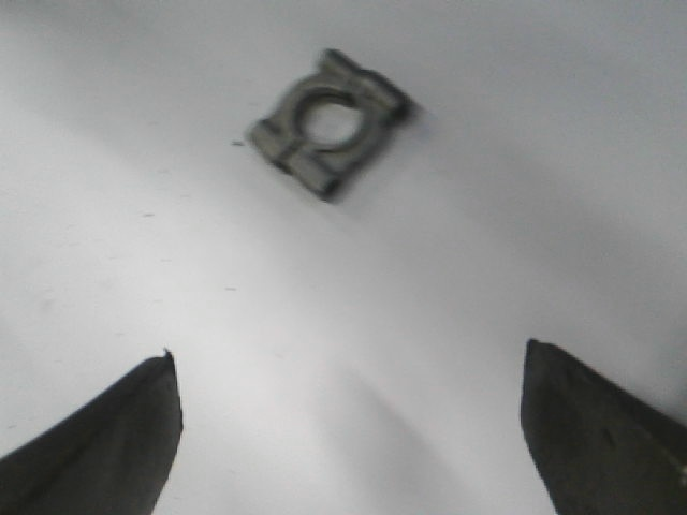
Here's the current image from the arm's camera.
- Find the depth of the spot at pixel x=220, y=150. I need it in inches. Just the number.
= 8.8
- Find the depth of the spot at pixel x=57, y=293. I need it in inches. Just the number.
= 8.5
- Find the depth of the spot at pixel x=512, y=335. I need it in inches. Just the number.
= 7.2
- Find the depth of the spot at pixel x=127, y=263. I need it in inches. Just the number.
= 8.5
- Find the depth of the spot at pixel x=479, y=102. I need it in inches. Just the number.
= 8.2
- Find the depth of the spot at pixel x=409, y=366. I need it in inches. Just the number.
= 7.3
